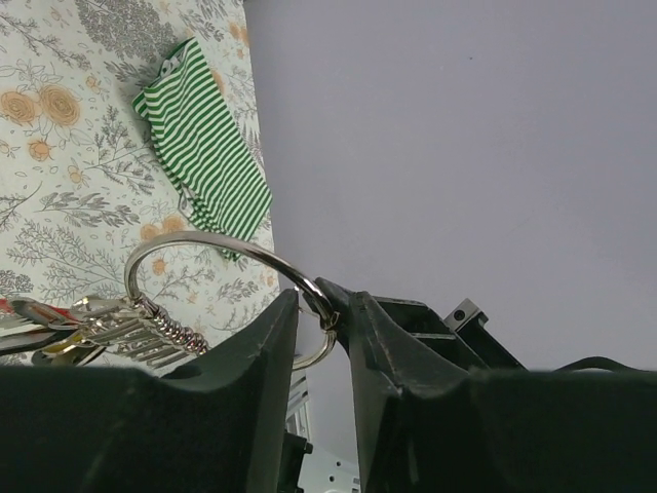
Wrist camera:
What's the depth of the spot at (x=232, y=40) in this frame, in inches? Approx. 27.3 in.
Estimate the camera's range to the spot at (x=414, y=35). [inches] Approx. 26.7 in.
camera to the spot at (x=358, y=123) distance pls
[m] Approx. 0.723 m.
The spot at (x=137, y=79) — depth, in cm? Approx. 48.7 cm.
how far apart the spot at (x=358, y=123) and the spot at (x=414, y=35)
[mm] Approx. 172 mm.
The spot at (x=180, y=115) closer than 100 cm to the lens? Yes.
